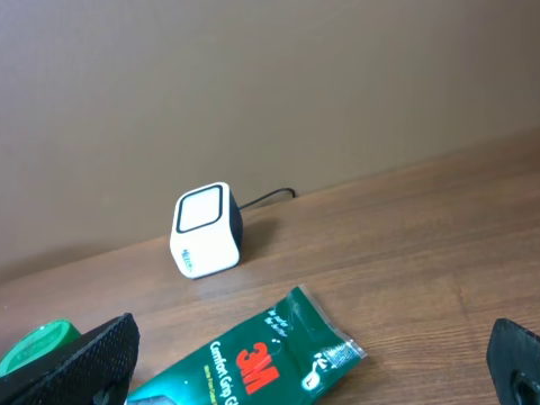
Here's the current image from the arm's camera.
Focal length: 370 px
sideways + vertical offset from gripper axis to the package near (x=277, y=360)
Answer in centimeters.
You'd move 3.2 cm left and 18.6 cm down.
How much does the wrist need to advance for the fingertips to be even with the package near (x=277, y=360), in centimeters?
Looks like 15.8 cm.
